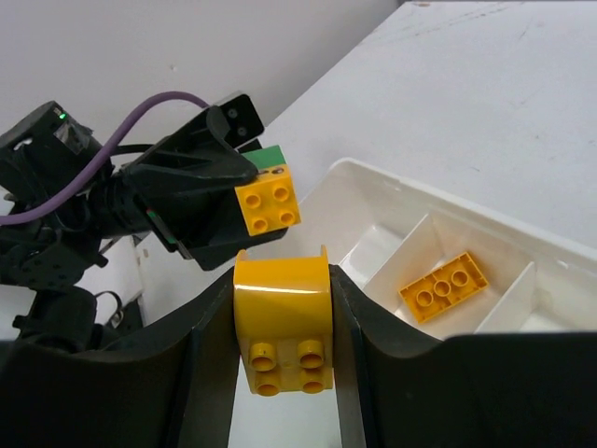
> Which edge should a side-to-side scan start from, left or right, if the yellow lego located at (444,288) is meant to come ahead of the yellow-orange lego located at (268,200)?
[A] right
[B] left
[A]
> If the yellow lego located at (444,288) had been mistakenly moved to exactly where the yellow-orange lego located at (268,200) is, which way would it need to go back in the image, right or left?
[A] left
[B] right
[B]
